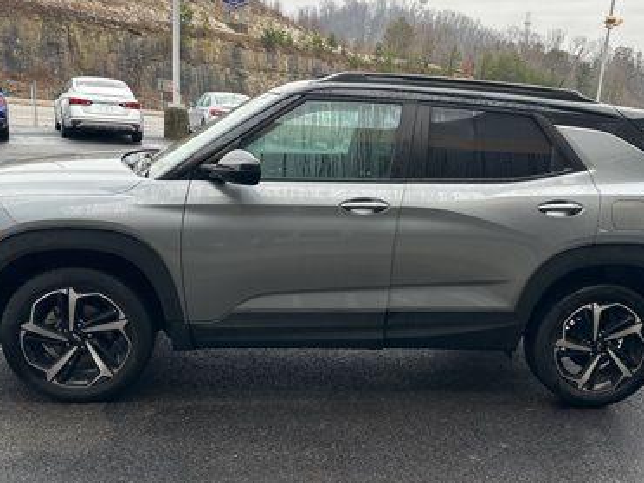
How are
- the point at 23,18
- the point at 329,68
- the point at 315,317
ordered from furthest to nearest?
1. the point at 329,68
2. the point at 23,18
3. the point at 315,317

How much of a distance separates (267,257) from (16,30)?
185 feet

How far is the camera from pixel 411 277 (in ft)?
14.0

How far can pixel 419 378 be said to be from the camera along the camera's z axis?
499 centimetres

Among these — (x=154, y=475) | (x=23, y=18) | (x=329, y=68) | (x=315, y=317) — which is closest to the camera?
(x=154, y=475)

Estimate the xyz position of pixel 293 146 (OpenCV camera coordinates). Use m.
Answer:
(-0.15, -0.52, 4.25)

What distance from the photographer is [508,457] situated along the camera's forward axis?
3.94m

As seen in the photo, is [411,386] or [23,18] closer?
[411,386]

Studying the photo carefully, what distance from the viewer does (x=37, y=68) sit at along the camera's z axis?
55.2 m

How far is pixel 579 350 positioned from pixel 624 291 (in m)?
0.43

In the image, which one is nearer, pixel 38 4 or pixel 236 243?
pixel 236 243

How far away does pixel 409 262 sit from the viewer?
4.23 metres

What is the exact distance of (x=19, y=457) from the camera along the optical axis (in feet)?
12.2

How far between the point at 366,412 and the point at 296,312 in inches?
28.6

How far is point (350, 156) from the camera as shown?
4278mm

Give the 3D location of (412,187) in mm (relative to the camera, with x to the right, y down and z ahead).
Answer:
(501, -293, 4236)

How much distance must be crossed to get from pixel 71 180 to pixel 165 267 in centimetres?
70

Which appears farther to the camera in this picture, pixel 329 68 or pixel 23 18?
pixel 329 68

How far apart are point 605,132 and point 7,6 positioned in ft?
189

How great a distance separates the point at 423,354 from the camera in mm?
5481

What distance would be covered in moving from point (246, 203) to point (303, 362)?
1.46 meters

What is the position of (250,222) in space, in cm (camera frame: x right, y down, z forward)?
(-38, -10, 411)

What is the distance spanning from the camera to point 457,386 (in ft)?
16.0
